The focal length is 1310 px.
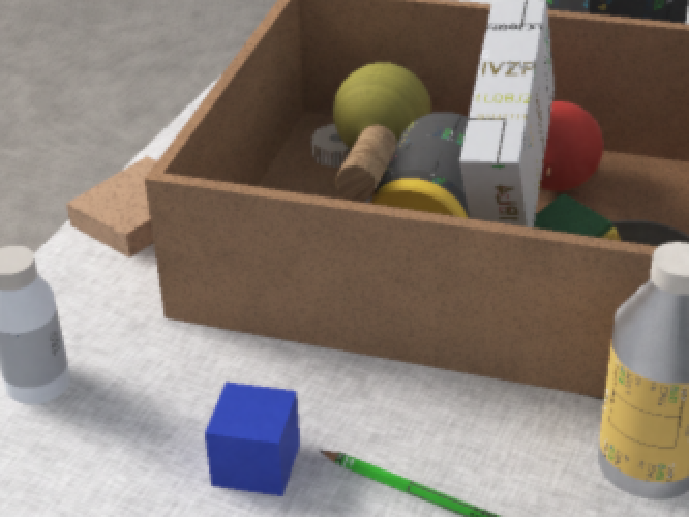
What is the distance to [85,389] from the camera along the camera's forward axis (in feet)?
2.87

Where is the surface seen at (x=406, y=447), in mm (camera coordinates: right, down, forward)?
(39, 119, 824)

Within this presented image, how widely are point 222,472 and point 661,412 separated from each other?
261mm

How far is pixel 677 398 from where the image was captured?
28.93 inches

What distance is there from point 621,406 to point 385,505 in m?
0.15

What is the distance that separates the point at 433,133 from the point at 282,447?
28.8 cm

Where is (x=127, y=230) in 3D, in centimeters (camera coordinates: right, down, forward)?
(-16.3, -2.1, 97.9)

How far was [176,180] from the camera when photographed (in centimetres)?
85.4

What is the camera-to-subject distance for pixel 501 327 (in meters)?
0.84

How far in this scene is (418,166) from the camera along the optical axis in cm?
91.4

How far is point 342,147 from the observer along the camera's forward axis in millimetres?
1069

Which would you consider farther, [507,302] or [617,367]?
[507,302]

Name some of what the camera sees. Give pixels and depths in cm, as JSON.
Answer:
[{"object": "cube", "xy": [253, 439], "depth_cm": 76.9}, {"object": "box", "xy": [510, 114], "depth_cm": 85.8}]

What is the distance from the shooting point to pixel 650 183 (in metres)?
1.04

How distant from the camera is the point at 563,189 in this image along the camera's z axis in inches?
40.12

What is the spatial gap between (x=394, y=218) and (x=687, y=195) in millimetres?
318
